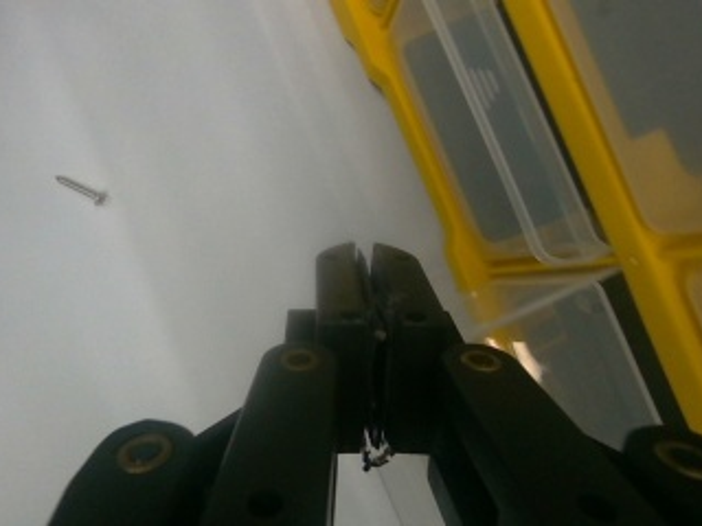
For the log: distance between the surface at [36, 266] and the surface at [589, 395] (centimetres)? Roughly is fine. 24 centimetres
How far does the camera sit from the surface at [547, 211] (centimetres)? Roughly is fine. 14 centimetres
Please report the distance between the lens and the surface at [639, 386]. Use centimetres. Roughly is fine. 14 centimetres
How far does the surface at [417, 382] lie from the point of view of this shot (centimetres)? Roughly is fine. 8 centimetres
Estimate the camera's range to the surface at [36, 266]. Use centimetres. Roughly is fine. 21 centimetres
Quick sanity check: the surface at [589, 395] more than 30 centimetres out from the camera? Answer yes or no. no
